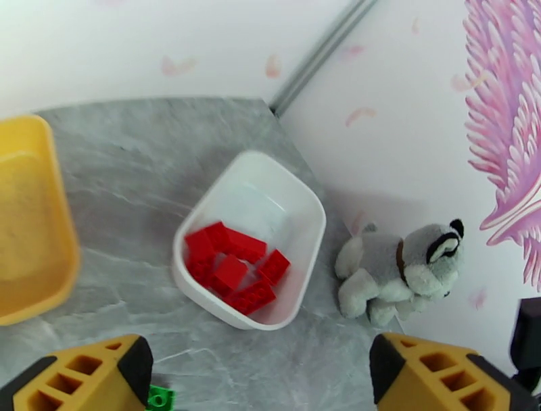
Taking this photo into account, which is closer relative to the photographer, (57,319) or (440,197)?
(57,319)

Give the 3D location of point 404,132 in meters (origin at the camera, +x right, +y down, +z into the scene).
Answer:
(0.278, -0.155, 0.488)

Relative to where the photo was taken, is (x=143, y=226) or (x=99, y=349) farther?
(x=143, y=226)

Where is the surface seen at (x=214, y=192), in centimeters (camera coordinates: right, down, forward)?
(-5.9, -2.3, 34.3)

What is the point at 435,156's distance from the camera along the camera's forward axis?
0.455 m

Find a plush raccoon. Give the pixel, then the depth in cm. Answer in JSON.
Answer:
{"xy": [400, 268], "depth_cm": 38.1}

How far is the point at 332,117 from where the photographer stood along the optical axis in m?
0.592

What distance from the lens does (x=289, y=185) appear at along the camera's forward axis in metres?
0.450

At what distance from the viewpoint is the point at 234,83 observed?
54.8cm

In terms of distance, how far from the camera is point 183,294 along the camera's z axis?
1.057 ft

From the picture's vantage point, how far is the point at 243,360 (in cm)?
31.5

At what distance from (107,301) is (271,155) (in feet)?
1.311

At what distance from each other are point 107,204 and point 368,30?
1.898 ft

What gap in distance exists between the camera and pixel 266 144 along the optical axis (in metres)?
0.559

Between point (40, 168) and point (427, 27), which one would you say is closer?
point (40, 168)

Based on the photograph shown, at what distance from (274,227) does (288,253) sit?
0.048m

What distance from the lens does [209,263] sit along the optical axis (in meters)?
0.337

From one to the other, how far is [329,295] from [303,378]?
0.149 metres
